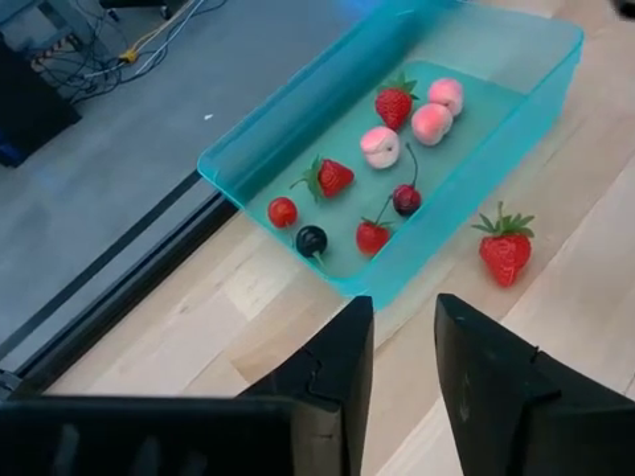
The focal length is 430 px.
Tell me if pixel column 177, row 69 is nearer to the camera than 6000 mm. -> yes
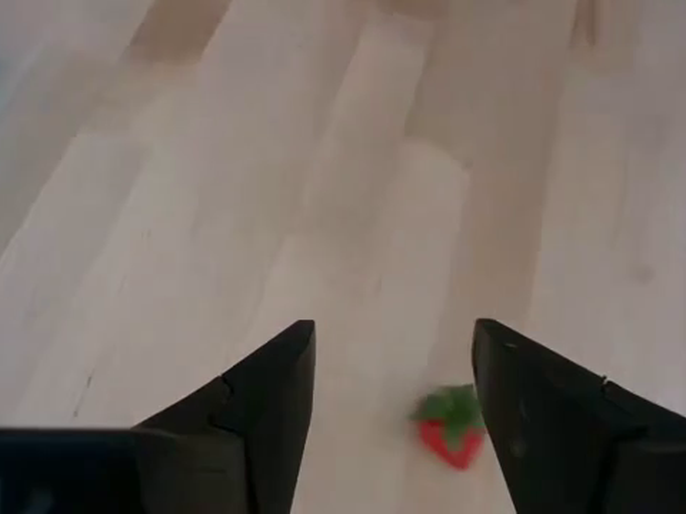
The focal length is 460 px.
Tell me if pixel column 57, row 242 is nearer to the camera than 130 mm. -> no
